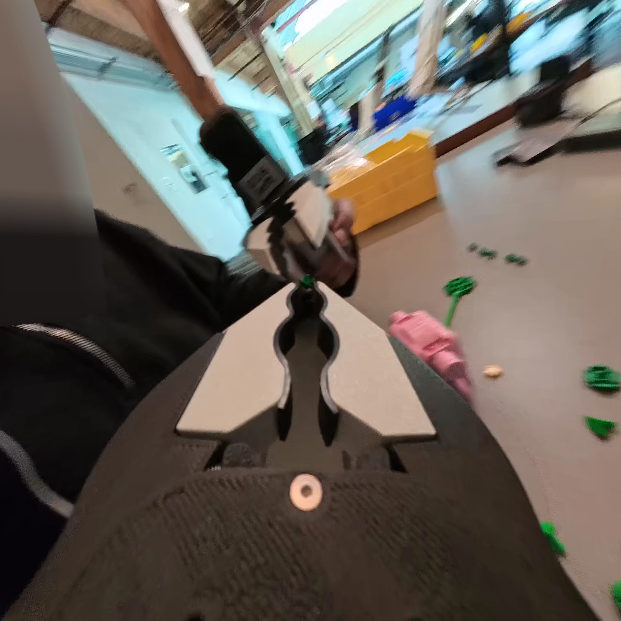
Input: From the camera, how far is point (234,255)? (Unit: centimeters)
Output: Approx. 460.2 centimeters.
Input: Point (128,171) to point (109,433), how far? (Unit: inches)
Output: Approx. 161.0 inches.
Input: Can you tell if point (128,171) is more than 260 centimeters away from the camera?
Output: Yep.
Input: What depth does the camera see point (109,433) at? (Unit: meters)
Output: Approx. 0.212 meters.
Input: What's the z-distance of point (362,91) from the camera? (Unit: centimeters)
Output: Approx. 494.1 centimeters.
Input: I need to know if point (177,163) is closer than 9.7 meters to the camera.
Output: Yep.
